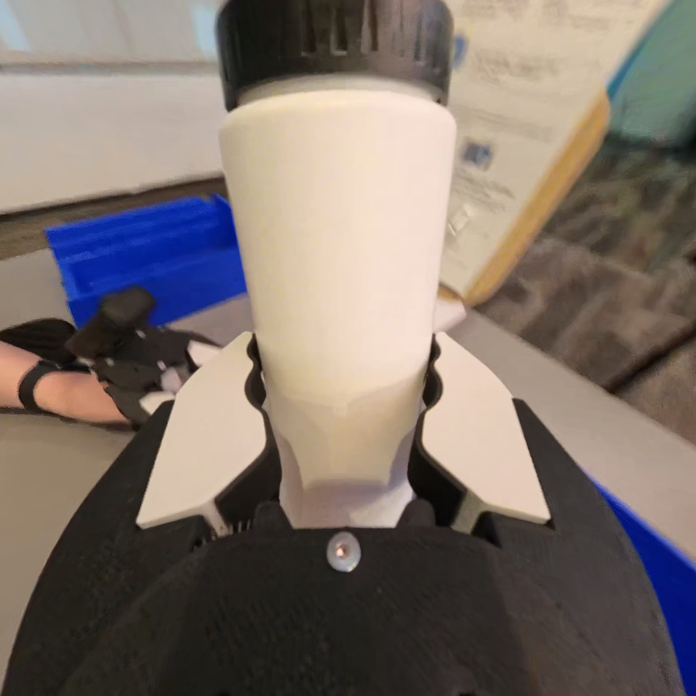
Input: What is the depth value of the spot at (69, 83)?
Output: 1.86 m.
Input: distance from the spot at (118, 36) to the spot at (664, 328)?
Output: 3.85 m.
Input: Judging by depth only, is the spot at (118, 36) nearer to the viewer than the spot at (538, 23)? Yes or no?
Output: No.
